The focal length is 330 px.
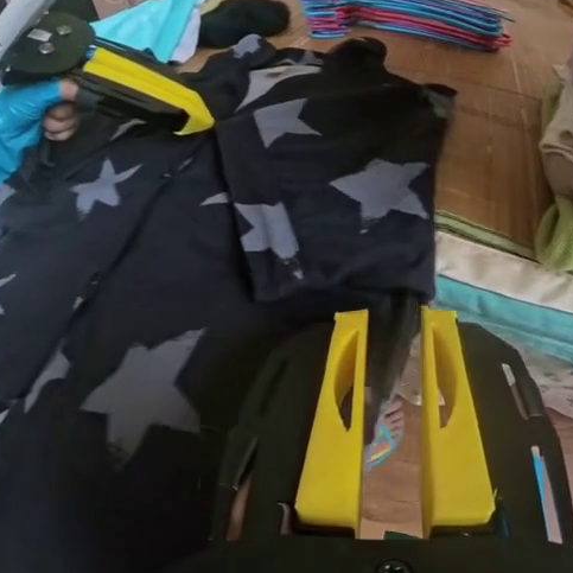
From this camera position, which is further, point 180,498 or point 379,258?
point 379,258

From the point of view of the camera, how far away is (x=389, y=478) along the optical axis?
597 mm

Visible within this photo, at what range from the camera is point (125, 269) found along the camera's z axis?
0.858 ft

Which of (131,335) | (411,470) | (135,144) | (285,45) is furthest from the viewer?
(411,470)

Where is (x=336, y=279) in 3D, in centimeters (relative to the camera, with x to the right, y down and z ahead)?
(3.1, -0.5, 21.0)

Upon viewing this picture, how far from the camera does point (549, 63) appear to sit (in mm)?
379

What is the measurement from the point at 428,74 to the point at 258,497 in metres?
0.488

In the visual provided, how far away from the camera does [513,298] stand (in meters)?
0.201

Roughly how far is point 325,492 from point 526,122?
42.0 cm

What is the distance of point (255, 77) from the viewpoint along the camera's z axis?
392 millimetres

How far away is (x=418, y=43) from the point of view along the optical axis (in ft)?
1.440

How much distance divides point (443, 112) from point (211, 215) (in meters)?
0.246

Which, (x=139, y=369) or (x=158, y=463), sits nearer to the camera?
(x=158, y=463)

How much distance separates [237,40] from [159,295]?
1.728 ft

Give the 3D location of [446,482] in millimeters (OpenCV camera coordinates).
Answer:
(30, 40, 54)

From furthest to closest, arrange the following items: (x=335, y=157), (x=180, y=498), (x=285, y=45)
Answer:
(x=285, y=45), (x=335, y=157), (x=180, y=498)

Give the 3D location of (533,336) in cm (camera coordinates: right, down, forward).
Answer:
(19.6, 3.8, 21.3)

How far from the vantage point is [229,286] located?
0.228 m

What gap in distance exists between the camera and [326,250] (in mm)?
221

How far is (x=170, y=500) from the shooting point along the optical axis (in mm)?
139

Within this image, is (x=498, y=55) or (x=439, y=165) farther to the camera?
(x=498, y=55)

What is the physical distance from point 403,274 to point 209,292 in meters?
0.131

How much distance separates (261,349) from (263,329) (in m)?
0.014
